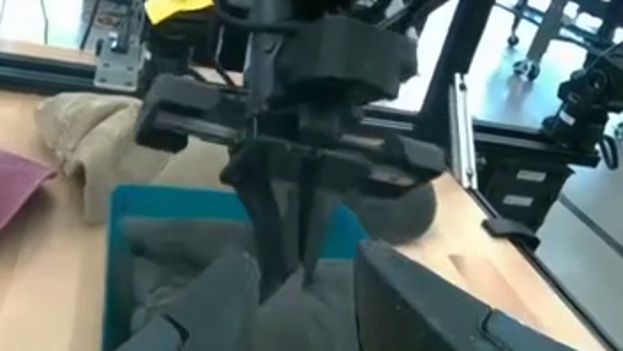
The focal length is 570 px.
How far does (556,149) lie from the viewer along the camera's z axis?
35.05 inches

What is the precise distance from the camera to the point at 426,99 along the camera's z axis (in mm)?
803

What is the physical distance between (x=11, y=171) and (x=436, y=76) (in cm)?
54.9

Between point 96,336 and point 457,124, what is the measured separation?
1.789 feet

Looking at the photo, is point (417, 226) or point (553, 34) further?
point (553, 34)

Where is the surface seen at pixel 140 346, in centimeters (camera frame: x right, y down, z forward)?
(-2.0, 2.0, 6.5)

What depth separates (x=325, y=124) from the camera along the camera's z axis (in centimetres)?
31.5

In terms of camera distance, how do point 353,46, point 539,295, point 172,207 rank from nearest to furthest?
point 353,46 < point 172,207 < point 539,295

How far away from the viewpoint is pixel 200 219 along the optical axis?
1.355 ft

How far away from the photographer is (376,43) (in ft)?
0.966

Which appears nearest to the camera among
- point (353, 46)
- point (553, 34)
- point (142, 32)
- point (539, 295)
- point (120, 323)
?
point (353, 46)

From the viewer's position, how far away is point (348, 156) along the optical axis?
0.323 m

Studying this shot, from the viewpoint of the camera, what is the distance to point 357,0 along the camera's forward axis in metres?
0.318

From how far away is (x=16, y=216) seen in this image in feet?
1.436

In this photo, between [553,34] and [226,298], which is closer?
[226,298]

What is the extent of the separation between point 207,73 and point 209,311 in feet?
2.518

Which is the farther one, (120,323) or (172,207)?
(172,207)

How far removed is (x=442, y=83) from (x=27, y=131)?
51.7 centimetres

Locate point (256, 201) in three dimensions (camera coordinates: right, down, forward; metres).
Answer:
(-0.031, 0.015, 0.317)

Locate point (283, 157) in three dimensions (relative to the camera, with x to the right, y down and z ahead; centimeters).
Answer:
(-1.6, -0.9, 30.3)

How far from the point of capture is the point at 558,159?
88.8 centimetres

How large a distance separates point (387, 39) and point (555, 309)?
0.351 meters

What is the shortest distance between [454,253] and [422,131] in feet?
0.882
